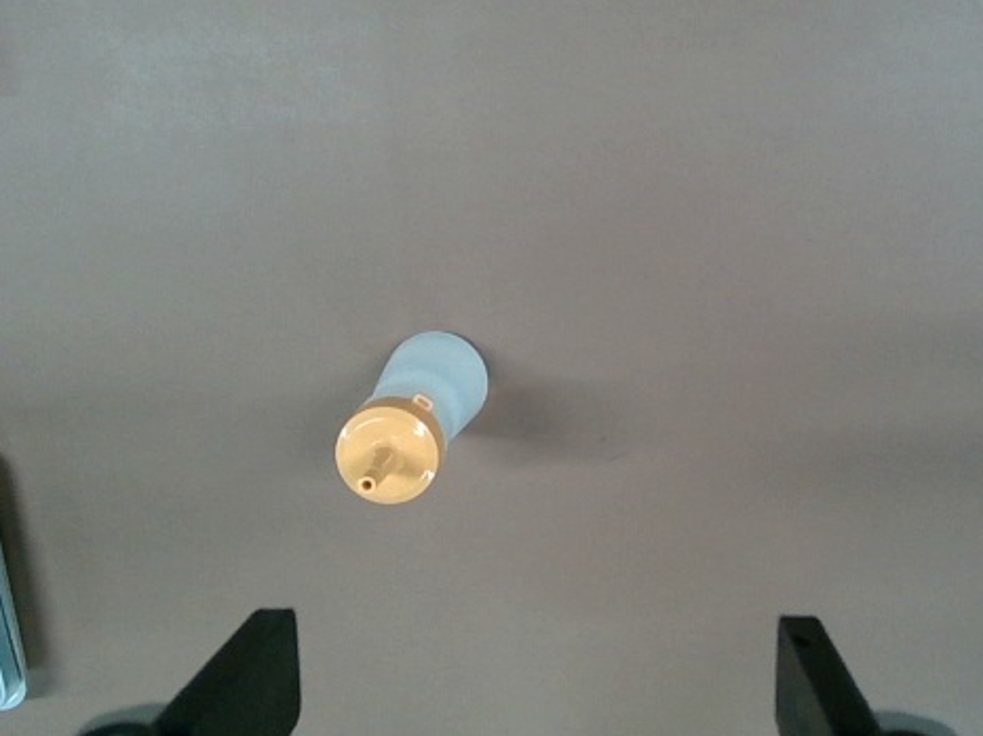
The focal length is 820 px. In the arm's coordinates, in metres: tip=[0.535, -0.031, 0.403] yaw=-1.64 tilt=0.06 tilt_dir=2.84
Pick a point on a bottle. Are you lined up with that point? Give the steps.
Bottle: at (431, 391)
Spot straight below the gripper: (585, 318)
Offset right in the image ≈ -0.085 m
Offset up in the image ≈ -0.024 m
Image right, in the arm's axes = (cos(yaw), sin(yaw)) = (cos(-1.64), sin(-1.64)) = (-0.069, -0.998)
Image up, in the arm's axes = (-sin(yaw), cos(yaw)) = (0.998, -0.069)
Move = offset right × image right + offset up × image up = -0.085 × (-0.069, -0.998) + (-0.024) × (0.998, -0.069) = (-0.018, 0.086) m
Target = tip + move = (0.535, -0.031) + (-0.018, 0.086) = (0.517, 0.055) m
Distance to move = √((-0.018)² + 0.086²) = 0.088 m
Lined up (within 0.02 m)? 0.088 ≥ 0.02, so no
